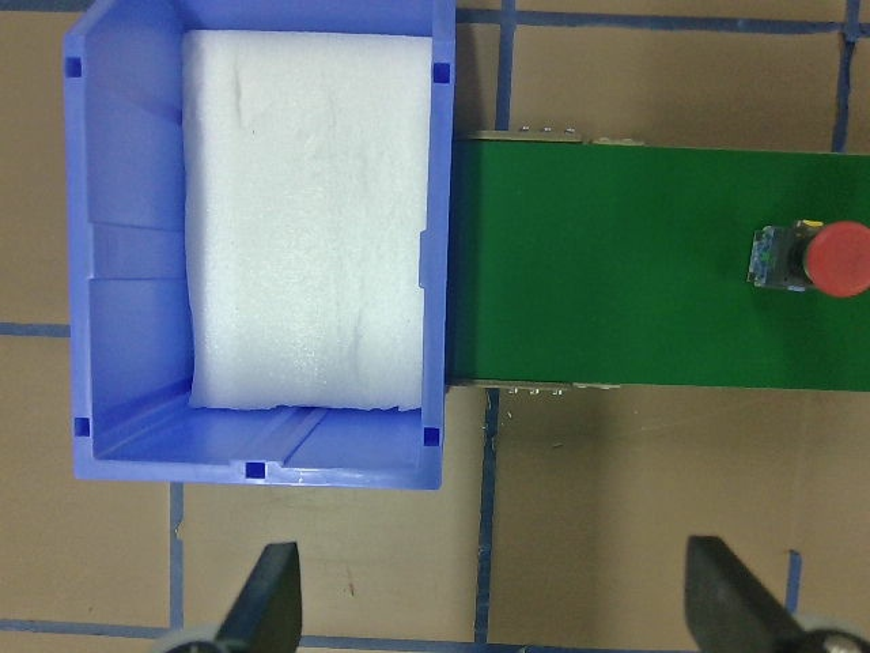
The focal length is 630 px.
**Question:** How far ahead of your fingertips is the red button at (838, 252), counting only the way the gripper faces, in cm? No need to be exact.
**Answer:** 16 cm forward.

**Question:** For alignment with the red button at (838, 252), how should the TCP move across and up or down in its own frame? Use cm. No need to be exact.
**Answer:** It's 19 cm right and 8 cm up in the gripper's frame.

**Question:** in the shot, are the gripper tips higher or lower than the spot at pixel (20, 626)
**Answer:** The gripper tips are higher in the shot.

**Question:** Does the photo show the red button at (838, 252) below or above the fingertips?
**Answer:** In the photo, the red button at (838, 252) is above the fingertips.

